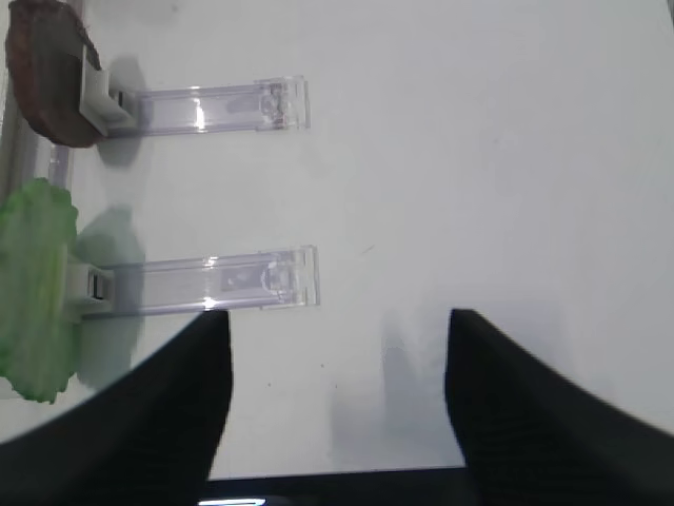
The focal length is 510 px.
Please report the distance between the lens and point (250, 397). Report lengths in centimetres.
It's 31 centimetres away.
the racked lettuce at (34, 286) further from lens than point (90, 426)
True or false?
True
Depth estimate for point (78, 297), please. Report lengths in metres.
I'd say 0.29 metres.
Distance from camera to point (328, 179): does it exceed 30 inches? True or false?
False
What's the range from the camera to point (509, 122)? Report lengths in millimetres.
It's roughly 360 millimetres from the lens.
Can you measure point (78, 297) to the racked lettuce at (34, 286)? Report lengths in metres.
Around 0.03 metres.
